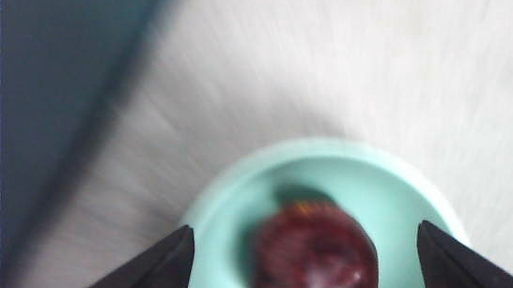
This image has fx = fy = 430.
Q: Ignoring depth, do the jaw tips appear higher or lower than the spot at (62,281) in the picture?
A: higher
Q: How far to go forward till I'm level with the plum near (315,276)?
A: 26 mm
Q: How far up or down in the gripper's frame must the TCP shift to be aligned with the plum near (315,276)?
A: down: 36 mm
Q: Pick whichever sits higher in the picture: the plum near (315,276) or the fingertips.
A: the fingertips
